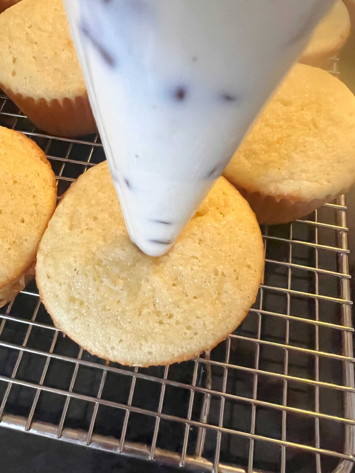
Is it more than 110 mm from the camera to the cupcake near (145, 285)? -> yes
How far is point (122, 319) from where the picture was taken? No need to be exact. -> Along the camera's viewing axis, point (122, 319) is 150 mm out.
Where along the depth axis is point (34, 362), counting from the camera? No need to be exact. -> The range from the camera to point (34, 362) is 174 mm.
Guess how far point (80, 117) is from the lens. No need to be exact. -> From where the picture was taken, point (80, 117) is about 206 mm away.
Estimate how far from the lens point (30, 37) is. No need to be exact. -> Along the camera's viewing axis, point (30, 37) is 196 mm out.
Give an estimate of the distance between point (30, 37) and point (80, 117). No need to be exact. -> The straight-line distance between point (30, 37) and point (80, 117) is 36 mm.
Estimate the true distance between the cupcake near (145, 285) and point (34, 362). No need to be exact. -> As the crow flies, the cupcake near (145, 285) to point (34, 362) is 53 mm.
